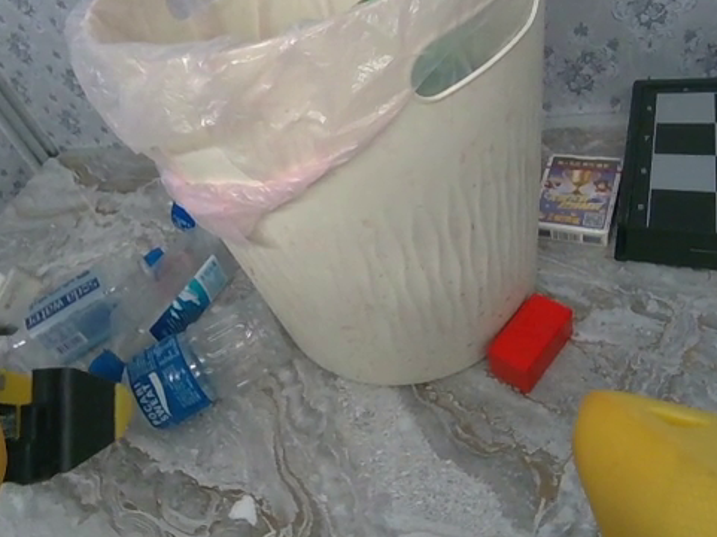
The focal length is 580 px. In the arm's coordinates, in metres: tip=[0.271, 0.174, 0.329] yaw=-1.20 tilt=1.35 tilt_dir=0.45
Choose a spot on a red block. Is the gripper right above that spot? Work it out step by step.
Red block: at (531, 340)
Going straight down, the gripper lands: below the image
Gap right in the image ≈ 0.078 m
Gap up in the image ≈ 0.198 m
Image right, in the arm's axes = (cos(yaw), sin(yaw)) = (cos(-1.20), sin(-1.20)) = (0.362, -0.932)
Image up, in the arm's axes = (-sin(yaw), cos(yaw)) = (0.932, 0.362)
Move = gap right × image right + gap up × image up = 0.078 × (0.362, -0.932) + 0.198 × (0.932, 0.362) = (0.213, -0.001) m
Goal = tip + move = (0.271, 0.174) + (0.213, -0.001) = (0.484, 0.173) m
Distance to move = √(0.213² + (-0.001)²) = 0.213 m
Lined up (within 0.02 m)? 0.213 ≥ 0.02, so no
